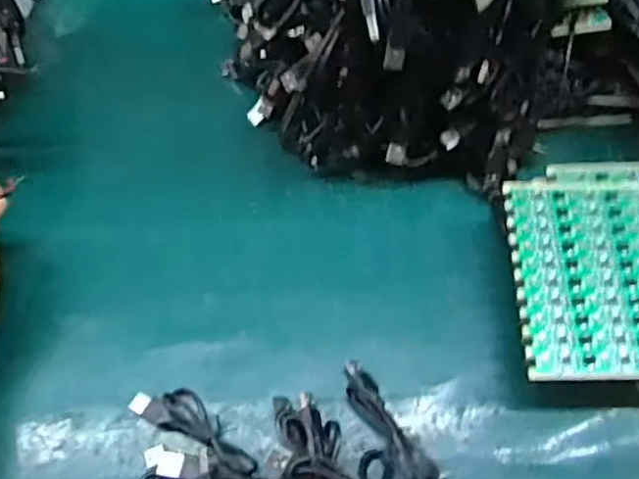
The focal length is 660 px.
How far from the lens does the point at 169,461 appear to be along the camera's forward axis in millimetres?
392

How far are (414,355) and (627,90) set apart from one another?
11.00 inches

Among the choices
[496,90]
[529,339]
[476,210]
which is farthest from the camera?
[476,210]

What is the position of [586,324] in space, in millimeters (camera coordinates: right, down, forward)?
(174, 55, 414)

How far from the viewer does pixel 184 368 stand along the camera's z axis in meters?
0.45

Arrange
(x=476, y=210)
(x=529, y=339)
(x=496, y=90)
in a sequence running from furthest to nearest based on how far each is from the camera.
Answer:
(x=476, y=210), (x=496, y=90), (x=529, y=339)

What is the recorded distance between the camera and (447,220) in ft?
1.69

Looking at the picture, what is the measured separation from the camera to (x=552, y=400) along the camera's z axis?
439 millimetres

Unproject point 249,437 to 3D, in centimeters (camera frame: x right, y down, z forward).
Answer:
(-4.4, 12.9, 42.9)

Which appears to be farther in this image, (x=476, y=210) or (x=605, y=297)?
(x=476, y=210)

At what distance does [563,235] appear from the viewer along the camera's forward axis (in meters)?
0.45

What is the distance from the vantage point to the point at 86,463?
0.42 m

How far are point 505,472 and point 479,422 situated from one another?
0.04m

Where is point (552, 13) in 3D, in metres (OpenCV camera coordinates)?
(0.157, -0.151, 0.439)

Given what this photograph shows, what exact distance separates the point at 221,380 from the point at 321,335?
0.07m

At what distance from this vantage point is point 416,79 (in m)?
0.48

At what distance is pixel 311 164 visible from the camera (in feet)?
1.70

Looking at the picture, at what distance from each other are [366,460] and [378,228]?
0.583 ft

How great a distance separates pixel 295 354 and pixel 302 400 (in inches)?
1.41

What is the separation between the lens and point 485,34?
16.99 inches

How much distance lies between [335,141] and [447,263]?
126 mm
